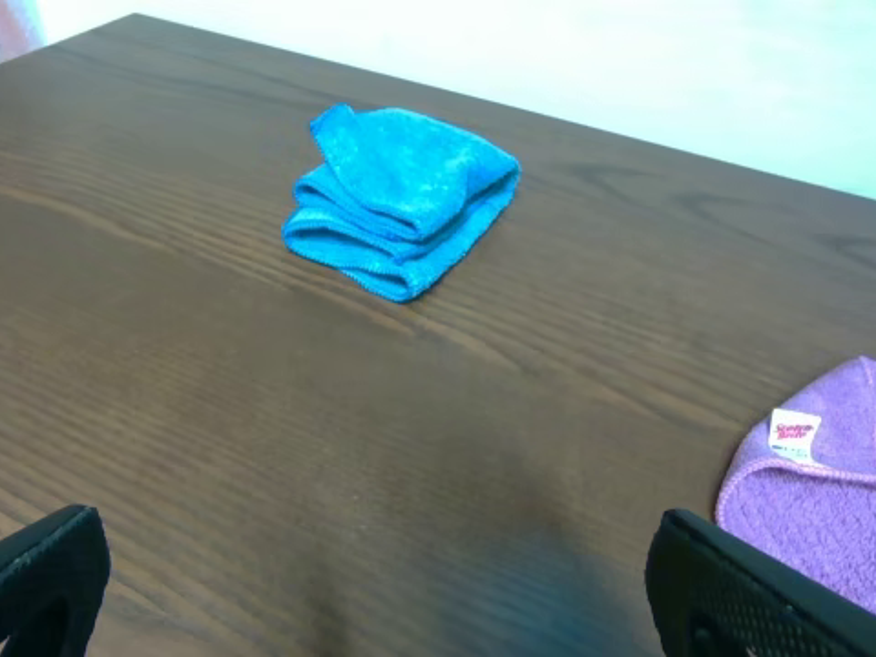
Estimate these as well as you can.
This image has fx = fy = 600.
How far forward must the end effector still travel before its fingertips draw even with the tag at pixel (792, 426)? roughly 178 mm
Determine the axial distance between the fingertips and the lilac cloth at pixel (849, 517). roughly 137 mm
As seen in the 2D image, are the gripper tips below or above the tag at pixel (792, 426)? below
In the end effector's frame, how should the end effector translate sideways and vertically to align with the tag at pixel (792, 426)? right by 215 mm / down by 104 mm
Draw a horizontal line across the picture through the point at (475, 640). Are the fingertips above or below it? above
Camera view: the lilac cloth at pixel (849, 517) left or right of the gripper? right
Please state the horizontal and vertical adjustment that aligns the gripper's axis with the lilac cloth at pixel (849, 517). right by 223 mm / down by 127 mm
